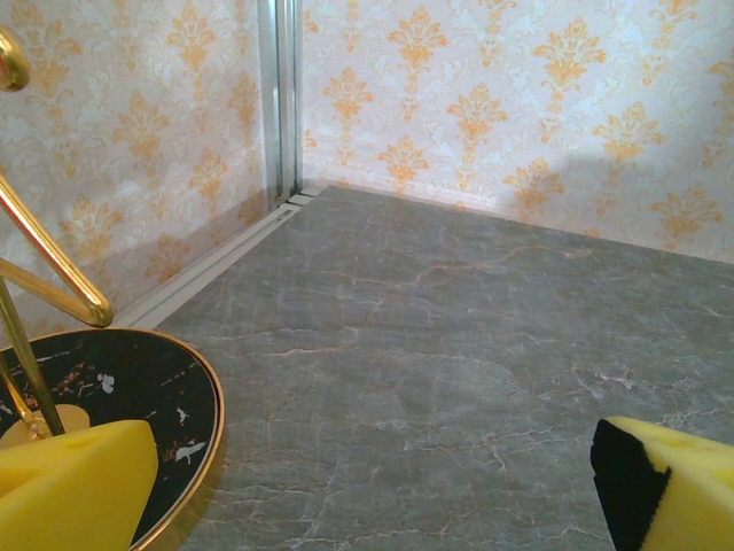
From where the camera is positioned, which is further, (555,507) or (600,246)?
(600,246)

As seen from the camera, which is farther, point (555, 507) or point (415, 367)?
point (415, 367)

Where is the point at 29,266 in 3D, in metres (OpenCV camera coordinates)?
(-0.227, -0.007, 0.305)

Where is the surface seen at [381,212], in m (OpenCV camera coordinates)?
(0.021, -0.067, 0.475)

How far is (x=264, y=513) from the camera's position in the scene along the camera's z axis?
197mm

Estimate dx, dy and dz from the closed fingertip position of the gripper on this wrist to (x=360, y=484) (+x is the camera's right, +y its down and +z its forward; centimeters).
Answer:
(-0.2, 6.3, 11.8)

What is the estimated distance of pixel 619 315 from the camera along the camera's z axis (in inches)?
13.43

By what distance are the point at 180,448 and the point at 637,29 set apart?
0.462m

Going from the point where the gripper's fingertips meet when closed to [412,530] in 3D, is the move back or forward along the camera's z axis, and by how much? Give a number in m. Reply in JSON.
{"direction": "forward", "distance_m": 0.101}

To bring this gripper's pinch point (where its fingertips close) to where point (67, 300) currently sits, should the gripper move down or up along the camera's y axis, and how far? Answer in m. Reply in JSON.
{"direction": "up", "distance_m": 0.028}

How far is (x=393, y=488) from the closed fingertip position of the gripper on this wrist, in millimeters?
135

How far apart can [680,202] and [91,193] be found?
0.515 metres

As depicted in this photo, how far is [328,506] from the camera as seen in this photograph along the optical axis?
0.201m

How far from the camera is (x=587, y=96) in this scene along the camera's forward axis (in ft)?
1.363

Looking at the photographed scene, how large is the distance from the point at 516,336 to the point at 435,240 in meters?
0.143

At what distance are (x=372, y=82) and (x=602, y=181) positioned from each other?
10.16 inches

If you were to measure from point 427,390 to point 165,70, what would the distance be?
0.328m

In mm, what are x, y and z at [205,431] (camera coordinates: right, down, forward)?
(-72, 72, 208)

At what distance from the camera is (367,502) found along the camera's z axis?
205 mm

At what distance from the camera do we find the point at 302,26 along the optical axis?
1.583 ft

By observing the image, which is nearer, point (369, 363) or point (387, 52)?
point (369, 363)

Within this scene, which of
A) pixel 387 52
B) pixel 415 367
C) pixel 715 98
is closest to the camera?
pixel 415 367

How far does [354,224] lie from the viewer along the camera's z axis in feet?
1.467

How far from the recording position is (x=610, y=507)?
8.6 cm

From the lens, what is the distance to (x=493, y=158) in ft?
1.553

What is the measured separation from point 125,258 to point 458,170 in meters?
0.341

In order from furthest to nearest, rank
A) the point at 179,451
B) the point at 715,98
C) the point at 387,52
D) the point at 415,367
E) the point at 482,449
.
the point at 387,52
the point at 715,98
the point at 415,367
the point at 482,449
the point at 179,451
